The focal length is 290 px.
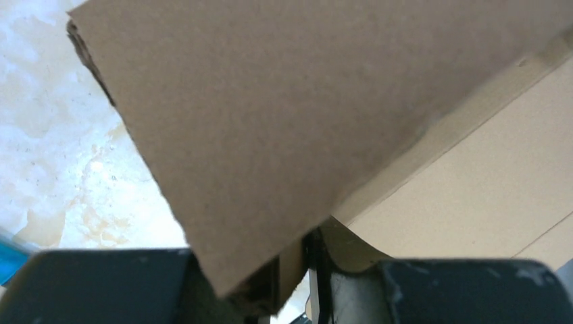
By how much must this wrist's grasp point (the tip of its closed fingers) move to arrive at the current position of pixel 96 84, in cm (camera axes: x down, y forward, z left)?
(-7.5, 5.8, 14.0)

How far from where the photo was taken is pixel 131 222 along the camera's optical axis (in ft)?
0.803

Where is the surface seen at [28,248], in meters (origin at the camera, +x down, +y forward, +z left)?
(0.069, 0.228, 0.208)

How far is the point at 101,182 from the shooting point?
0.229 metres

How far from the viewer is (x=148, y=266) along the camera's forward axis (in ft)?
0.107

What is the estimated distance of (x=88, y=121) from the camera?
0.213 meters

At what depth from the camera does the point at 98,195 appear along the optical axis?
0.231m

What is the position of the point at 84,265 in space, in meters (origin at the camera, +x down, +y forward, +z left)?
(0.012, 0.033, 0.023)

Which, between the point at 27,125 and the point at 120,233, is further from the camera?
the point at 120,233

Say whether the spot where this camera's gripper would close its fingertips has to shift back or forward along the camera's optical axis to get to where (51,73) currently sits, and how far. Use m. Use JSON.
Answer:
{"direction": "forward", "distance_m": 0.049}

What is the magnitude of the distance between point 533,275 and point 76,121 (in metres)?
0.260

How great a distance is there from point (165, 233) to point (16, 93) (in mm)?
146

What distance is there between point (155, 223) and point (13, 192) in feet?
0.330

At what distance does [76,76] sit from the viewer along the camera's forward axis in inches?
7.98

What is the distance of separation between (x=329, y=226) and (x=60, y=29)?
0.724ft

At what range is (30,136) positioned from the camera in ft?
0.675

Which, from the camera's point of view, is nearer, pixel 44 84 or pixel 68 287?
pixel 68 287

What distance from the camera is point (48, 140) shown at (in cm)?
21.0

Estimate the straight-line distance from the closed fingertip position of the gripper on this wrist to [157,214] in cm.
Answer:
15.5

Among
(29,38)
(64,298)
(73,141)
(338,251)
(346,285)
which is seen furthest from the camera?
(73,141)

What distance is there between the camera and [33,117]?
20.3 cm

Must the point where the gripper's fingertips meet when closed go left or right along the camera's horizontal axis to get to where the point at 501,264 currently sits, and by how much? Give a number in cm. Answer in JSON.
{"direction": "right", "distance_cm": 2.4}

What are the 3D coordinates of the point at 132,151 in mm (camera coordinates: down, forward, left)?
(-8, 228, 125)

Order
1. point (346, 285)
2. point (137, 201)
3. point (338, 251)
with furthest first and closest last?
point (137, 201)
point (338, 251)
point (346, 285)

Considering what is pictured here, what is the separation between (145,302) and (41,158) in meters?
0.249

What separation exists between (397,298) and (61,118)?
0.252 m

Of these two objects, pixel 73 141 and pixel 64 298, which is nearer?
pixel 64 298
